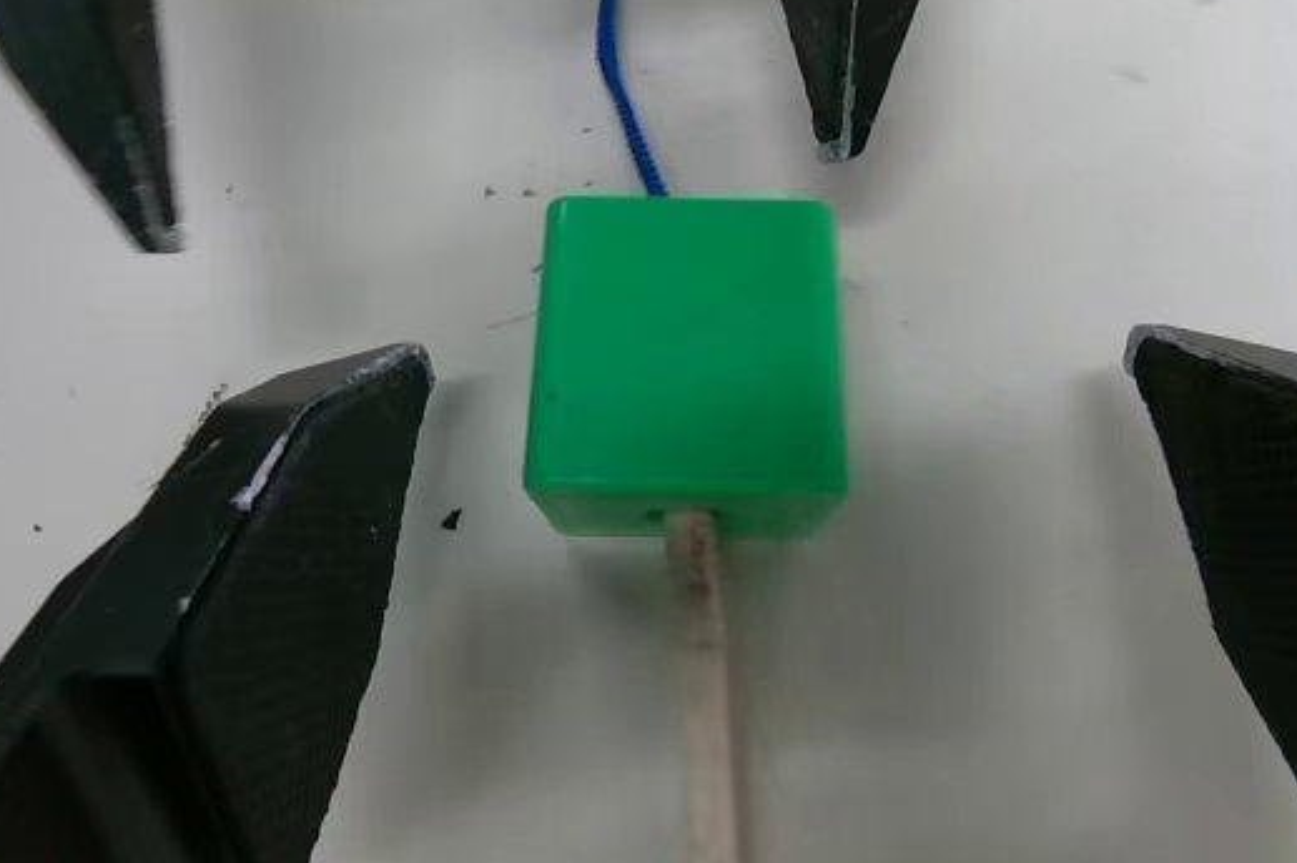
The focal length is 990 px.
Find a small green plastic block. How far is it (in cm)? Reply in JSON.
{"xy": [691, 352], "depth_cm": 9.0}
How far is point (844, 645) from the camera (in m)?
0.10
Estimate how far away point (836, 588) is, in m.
0.11
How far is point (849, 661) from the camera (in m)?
0.10
